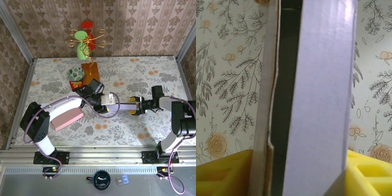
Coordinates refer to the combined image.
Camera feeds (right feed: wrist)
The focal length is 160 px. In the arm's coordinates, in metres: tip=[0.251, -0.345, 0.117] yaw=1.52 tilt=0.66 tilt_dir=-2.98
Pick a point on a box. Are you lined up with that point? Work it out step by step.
Box: pixel (322, 102)
Spot straight below the gripper: (293, 156)
Error right in the image ≈ 0.018 m
Error up in the image ≈ 0.028 m
Image right, in the arm's axes = (cos(yaw), sin(yaw)) = (cos(1.52), sin(1.52)) = (0.051, 0.999)
Image up, in the arm's axes = (-sin(yaw), cos(yaw)) = (-0.999, 0.051)
Move = error right × image right + error up × image up = 0.018 × (0.051, 0.999) + 0.028 × (-0.999, 0.051) = (-0.027, 0.019) m
Target = tip + move = (0.251, -0.345) + (-0.027, 0.019) = (0.224, -0.326) m
Length of the move = √((-0.027)² + 0.019²) = 0.033 m
Lined up (within 0.02 m)? 0.033 ≥ 0.02, so no
